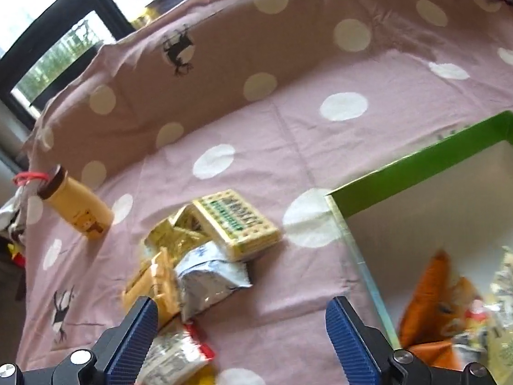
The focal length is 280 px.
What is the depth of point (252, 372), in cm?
21.4
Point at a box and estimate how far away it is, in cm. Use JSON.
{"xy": [424, 198], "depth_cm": 21.2}
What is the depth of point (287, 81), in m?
0.452
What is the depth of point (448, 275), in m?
0.122
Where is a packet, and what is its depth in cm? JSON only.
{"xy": [205, 275], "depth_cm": 25.4}
